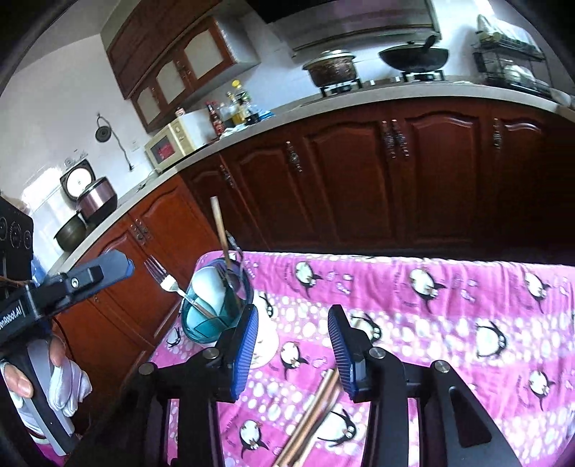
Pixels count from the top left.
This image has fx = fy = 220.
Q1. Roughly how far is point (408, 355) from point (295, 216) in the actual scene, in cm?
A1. About 93.9 cm.

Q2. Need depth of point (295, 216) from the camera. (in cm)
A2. About 111.1 cm.

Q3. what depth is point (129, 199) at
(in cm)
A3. About 94.0 cm.

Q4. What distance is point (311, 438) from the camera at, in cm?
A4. About 20.3 cm.

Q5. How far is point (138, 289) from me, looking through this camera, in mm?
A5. About 1003 mm.

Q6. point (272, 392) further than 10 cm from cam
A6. Yes.

